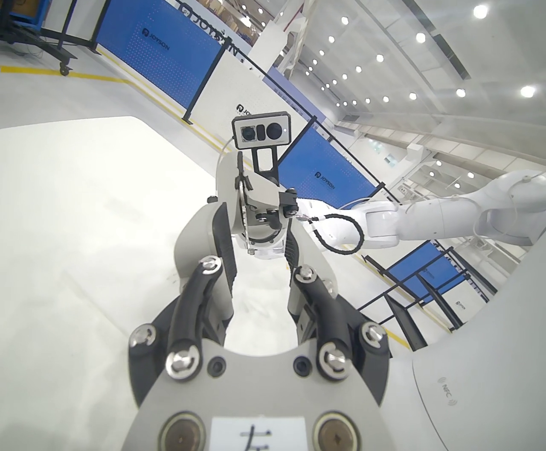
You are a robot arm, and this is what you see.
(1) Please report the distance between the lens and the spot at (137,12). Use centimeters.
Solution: 220.5
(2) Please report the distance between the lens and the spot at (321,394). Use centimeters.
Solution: 5.3
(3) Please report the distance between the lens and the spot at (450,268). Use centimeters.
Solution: 375.5
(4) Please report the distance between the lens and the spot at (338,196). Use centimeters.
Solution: 339.2
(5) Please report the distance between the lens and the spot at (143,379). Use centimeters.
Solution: 5.4
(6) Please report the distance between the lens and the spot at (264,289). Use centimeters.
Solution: 43.8
